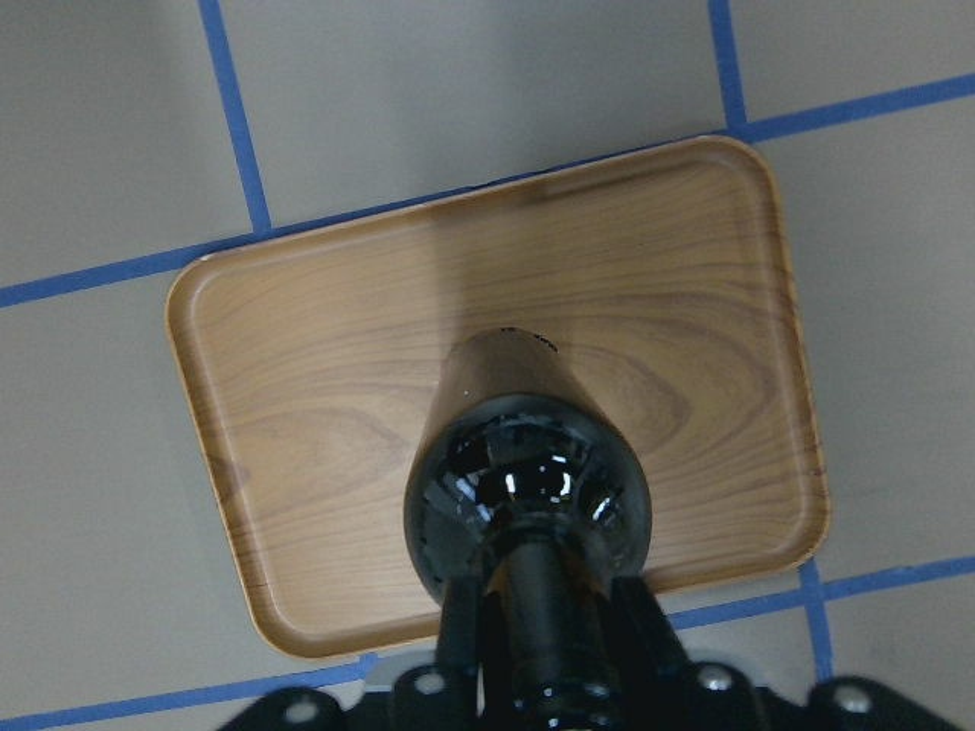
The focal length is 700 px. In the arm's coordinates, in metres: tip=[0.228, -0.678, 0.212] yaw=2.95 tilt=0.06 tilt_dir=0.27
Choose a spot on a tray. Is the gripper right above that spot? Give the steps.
Tray: pixel (645, 259)
Where the gripper would land: (538, 422)
Offset right in the image: about 0.054 m
Offset up in the image: about 0.085 m
Image right, in the arm's axes = (cos(yaw), sin(yaw)) = (cos(2.95), sin(2.95)) = (-0.982, 0.190)
Image up, in the arm's axes = (-sin(yaw), cos(yaw)) = (-0.190, -0.982)
Move = offset right * image right + offset up * image up = 0.054 * (-0.982, 0.190) + 0.085 * (-0.190, -0.982) = (-0.069, -0.073) m
New position = tip + move = (0.228, -0.678) + (-0.069, -0.073) = (0.159, -0.751) m
Length of the move = sqrt((-0.069)^2 + (-0.073)^2) = 0.100 m
Lined up (within 0.02 m)? 0.100 >= 0.02, so no
